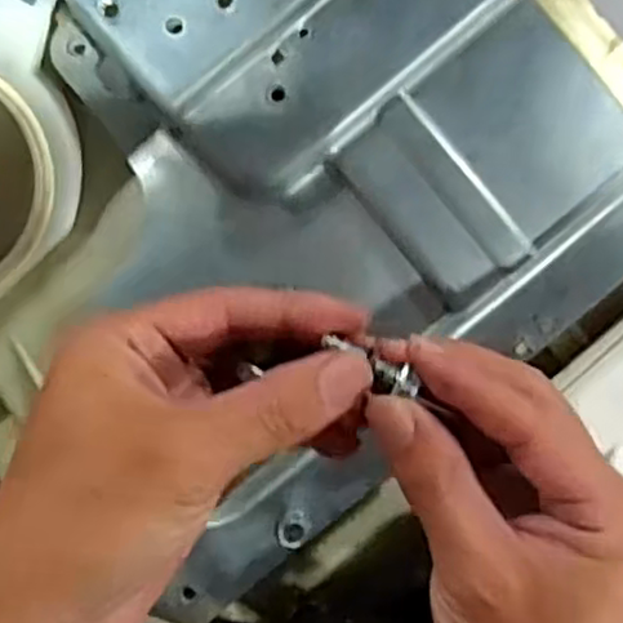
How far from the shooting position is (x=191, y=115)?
37.1cm

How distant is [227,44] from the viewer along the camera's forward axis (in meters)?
0.371

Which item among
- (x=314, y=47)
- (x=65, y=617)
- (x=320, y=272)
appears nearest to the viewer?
(x=65, y=617)

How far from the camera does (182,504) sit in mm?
224

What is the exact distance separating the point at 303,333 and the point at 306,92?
0.152m

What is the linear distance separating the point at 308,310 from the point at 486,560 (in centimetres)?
8.3

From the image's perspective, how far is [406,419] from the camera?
0.240 metres

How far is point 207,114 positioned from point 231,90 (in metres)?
0.015

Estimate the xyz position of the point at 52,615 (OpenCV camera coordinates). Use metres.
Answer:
(-0.065, 0.076, 0.225)

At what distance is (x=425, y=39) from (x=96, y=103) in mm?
164

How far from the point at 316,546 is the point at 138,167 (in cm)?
20.8

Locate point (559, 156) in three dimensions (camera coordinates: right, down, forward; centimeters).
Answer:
(11.0, -6.9, 37.1)

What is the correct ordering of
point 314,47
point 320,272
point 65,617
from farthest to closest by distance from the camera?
1. point 320,272
2. point 314,47
3. point 65,617

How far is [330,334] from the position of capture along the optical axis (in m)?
0.247

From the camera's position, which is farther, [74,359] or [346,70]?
[346,70]

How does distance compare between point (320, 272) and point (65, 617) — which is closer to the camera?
point (65, 617)

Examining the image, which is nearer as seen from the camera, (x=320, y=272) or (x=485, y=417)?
(x=485, y=417)

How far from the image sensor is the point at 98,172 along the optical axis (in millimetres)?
421

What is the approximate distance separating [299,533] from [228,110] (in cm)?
18.4

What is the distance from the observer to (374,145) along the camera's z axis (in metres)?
0.371

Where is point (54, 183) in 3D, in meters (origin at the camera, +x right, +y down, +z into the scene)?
(-0.121, -0.060, 0.401)

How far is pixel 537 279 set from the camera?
1.239 feet

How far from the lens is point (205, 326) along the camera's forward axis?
0.810 ft
